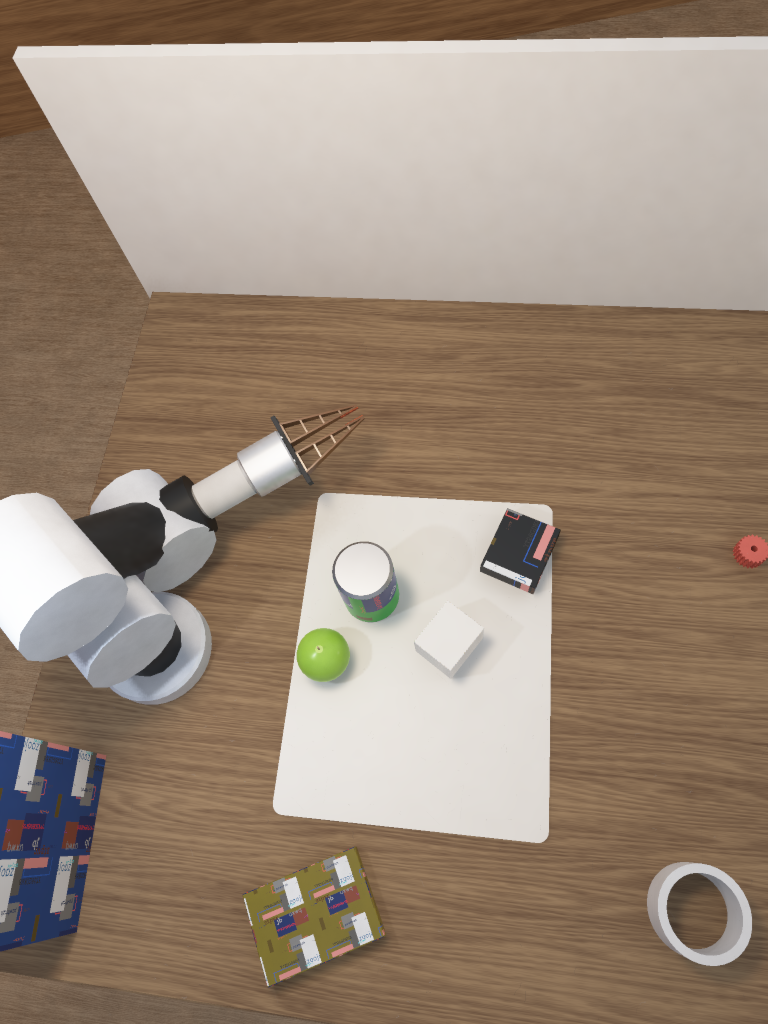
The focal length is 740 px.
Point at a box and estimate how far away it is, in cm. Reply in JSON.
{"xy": [520, 551], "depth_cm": 96.1}
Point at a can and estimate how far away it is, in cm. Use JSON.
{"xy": [366, 581], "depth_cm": 87.6}
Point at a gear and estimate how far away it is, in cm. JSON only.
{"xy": [751, 551], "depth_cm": 94.1}
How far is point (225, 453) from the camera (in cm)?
109.5
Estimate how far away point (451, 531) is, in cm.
101.0
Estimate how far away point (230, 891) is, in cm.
85.8
